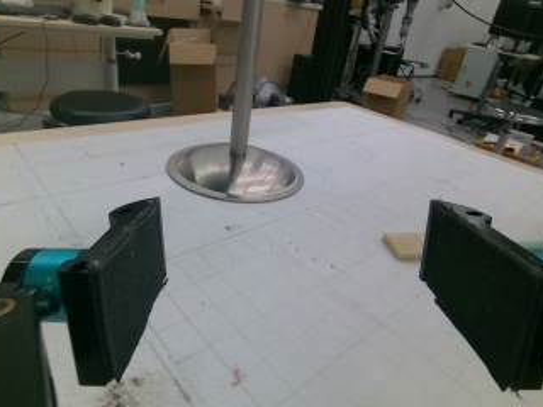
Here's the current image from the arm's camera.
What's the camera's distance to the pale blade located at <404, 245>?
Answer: 31.8 centimetres, roughly.
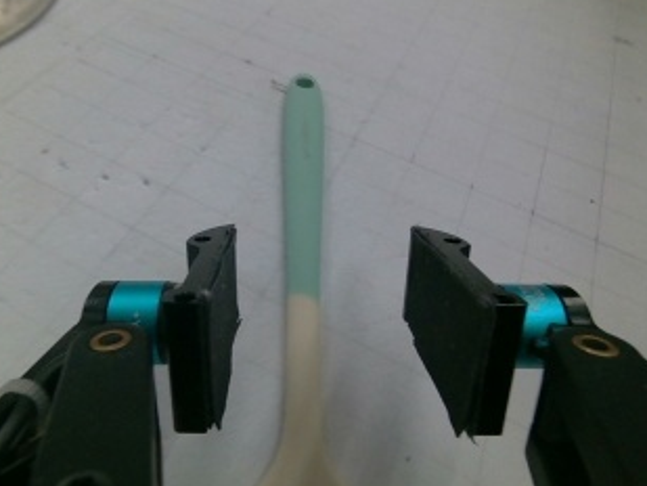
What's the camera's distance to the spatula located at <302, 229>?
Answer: 15.1 centimetres, roughly.
